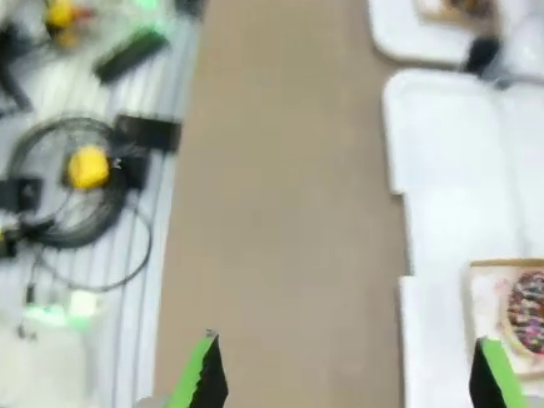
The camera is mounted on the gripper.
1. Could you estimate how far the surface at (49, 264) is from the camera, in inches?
About 24.9 inches
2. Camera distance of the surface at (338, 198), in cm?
About 51.2 centimetres
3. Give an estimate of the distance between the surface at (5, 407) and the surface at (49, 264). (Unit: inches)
About 10.8 inches
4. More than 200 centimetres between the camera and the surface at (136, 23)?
No
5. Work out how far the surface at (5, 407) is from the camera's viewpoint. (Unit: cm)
About 39.2 centimetres
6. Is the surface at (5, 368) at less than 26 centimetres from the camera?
No
